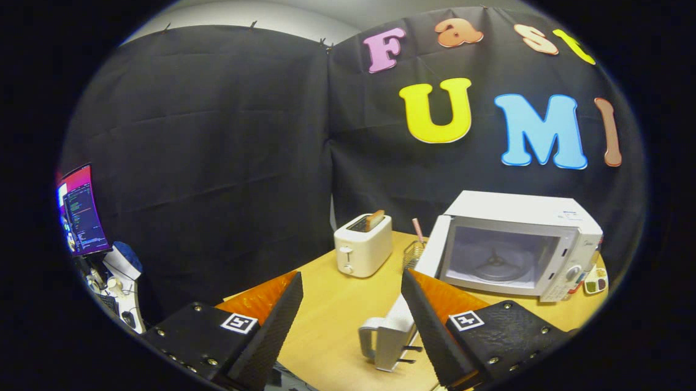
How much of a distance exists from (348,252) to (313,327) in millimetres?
250

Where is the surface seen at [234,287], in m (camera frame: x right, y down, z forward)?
(-0.524, 0.481, 0.724)

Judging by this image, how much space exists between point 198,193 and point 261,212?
0.968 ft

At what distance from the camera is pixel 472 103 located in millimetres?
579

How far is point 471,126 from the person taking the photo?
61.1 centimetres

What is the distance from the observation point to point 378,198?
0.957 metres

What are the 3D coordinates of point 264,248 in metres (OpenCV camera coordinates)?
(-0.381, 0.276, 0.832)

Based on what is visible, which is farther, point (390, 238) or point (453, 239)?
point (390, 238)

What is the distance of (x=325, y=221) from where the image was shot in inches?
42.01

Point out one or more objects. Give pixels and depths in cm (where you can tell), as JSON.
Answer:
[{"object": "lit screen", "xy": [83, 210]}, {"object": "toaster", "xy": [362, 244], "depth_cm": 51.1}, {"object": "small wire basket", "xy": [413, 251]}, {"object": "turntable ring", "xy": [494, 261]}, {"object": "microwave door", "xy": [397, 325]}]

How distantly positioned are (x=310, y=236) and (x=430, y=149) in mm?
746

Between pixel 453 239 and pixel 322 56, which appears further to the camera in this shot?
pixel 322 56

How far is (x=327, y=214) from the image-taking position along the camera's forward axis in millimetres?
1075

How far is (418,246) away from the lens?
23.29 inches

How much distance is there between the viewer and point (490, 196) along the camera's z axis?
487 millimetres

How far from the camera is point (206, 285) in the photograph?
24.94 inches

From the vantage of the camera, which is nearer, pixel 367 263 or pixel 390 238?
pixel 367 263

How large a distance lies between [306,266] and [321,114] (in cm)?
83.4
